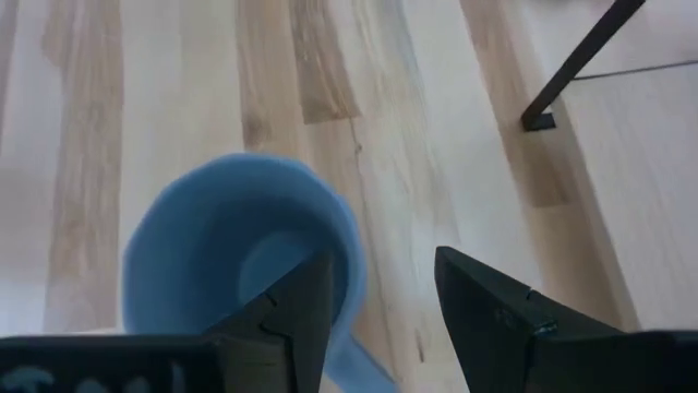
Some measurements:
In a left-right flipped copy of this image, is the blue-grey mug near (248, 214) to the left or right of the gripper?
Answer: right
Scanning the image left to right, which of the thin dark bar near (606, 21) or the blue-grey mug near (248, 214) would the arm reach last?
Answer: the thin dark bar
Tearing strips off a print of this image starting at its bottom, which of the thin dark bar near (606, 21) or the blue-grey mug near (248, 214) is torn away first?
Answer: the blue-grey mug
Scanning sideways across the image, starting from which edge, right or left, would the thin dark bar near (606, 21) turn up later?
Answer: left
